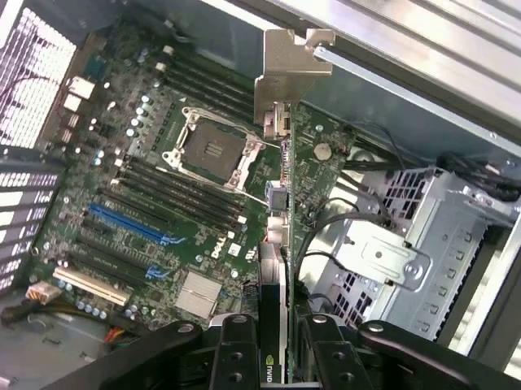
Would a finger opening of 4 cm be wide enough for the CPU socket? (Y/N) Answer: N
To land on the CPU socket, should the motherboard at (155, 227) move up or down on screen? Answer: up
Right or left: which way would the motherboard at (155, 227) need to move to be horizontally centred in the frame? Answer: right
